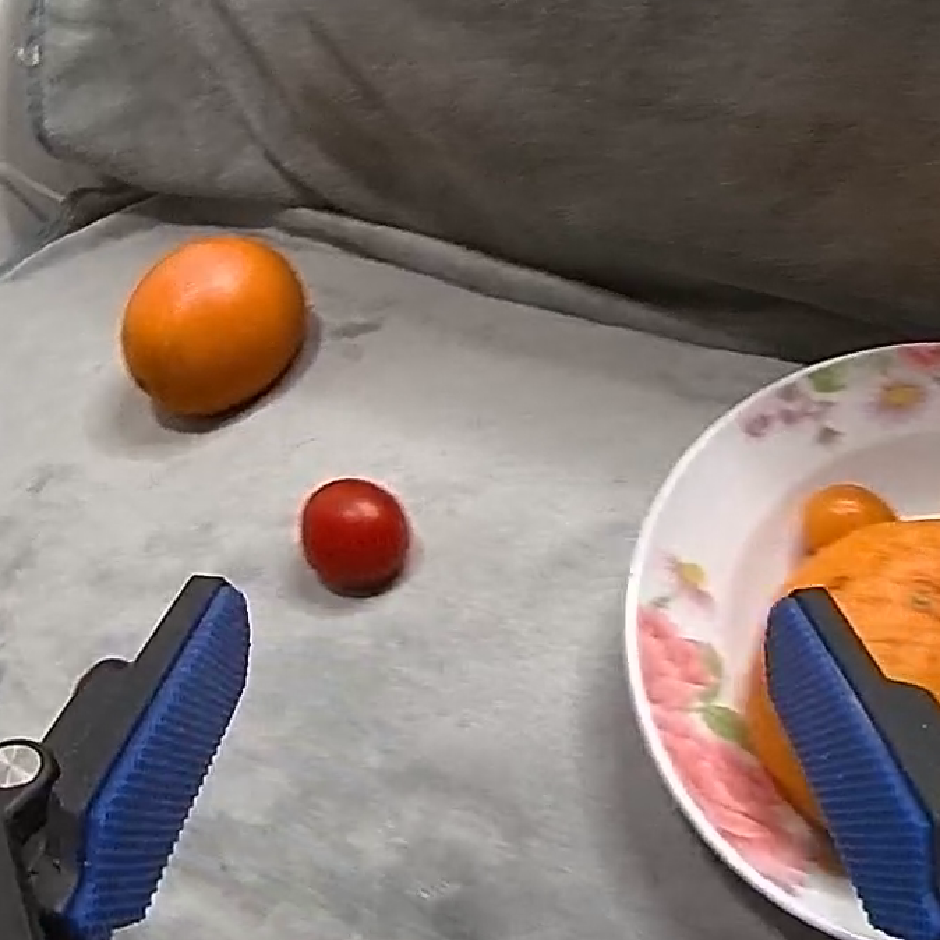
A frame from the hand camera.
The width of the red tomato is 1.2 inches.
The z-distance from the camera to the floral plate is 9.2 inches.
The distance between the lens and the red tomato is 9.3 inches.
